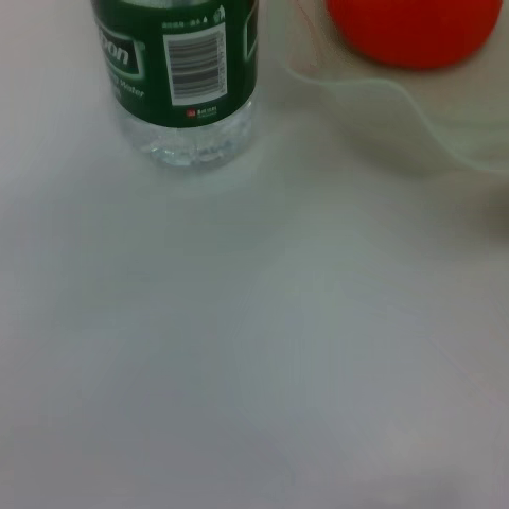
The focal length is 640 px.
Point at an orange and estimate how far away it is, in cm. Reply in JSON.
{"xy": [414, 30], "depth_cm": 27.1}
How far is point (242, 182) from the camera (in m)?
0.27
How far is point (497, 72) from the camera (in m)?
0.29
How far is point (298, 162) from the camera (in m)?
0.27
